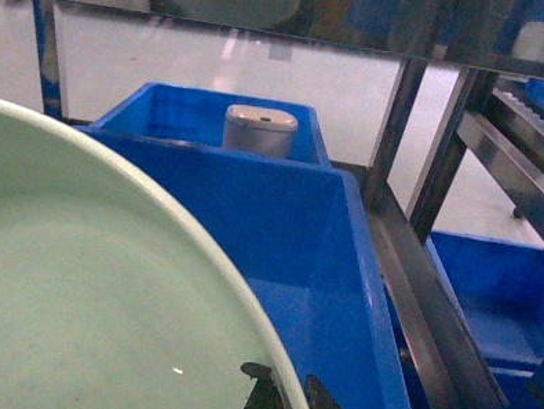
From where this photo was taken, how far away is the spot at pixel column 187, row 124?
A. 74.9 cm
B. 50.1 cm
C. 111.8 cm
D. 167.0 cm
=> C. 111.8 cm
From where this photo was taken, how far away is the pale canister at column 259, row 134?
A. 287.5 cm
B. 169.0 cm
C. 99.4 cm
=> C. 99.4 cm
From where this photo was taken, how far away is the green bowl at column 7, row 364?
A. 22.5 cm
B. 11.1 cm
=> B. 11.1 cm
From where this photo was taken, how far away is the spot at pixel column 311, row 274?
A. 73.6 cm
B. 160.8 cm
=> A. 73.6 cm
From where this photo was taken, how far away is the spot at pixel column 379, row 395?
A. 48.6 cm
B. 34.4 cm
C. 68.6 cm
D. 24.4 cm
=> B. 34.4 cm
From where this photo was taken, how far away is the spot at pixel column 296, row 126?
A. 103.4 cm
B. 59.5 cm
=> A. 103.4 cm
